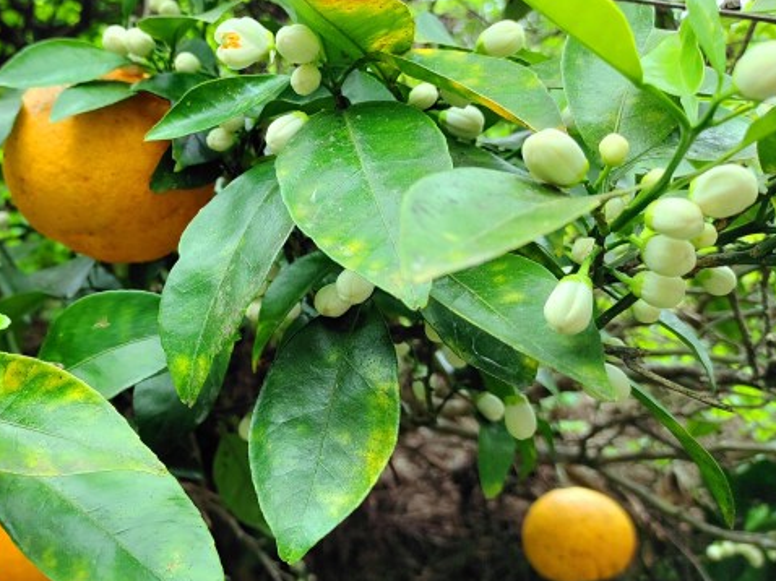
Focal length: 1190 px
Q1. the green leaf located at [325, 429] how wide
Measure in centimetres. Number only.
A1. 4.2

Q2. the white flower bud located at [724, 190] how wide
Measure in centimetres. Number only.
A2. 1.3

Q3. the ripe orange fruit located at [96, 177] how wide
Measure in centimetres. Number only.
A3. 7.9

